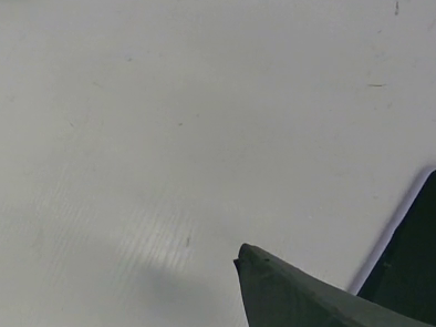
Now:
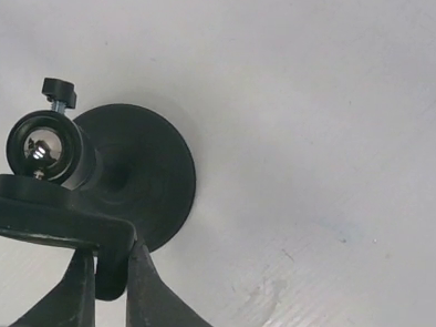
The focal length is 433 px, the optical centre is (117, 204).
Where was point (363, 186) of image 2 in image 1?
[129, 18]
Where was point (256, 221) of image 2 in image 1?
[70, 71]
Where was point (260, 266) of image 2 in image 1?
[84, 99]
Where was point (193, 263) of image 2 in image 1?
[39, 119]
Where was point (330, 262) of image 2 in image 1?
[127, 75]
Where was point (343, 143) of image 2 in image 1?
out of view
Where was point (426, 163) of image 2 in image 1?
out of view
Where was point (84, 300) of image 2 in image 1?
on the gripper
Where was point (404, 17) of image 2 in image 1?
out of view
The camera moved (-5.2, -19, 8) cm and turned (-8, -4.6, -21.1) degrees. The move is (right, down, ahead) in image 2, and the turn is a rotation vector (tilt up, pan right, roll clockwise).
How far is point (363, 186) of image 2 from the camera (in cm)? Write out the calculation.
In image 1: (129, 18)
Lens distortion: small
With the camera's turn undone = (129, 18) rotated by (8, 4.6, 21.1) degrees = (249, -35)
Parallax in y = -35 − 186 = -221 px
Pixels from centre = -35 − 204 = -239 px
Depth = (focal length × move down − pixels from centre × move ahead) / parallax = (433 × (-19) − (-239) × 8) / (-221) = (-8227 − (-1912)) / (-221) = -6315 / (-221) = 28.6 cm
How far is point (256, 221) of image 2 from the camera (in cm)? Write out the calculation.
In image 1: (70, 71)
Lens distortion: small
With the camera's turn undone = (70, 71) rotated by (8, 4.6, 21.1) degrees = (168, 1)
Parallax in y = 1 − 221 = -220 px
Pixels from centre = 1 − 204 = -203 px
Depth = (focal length × move down − pixels from centre × move ahead) / parallax = (433 × (-19) − (-203) × 8) / (-220) = (-8227 − (-1624)) / (-220) = -6603 / (-220) = 30.0 cm
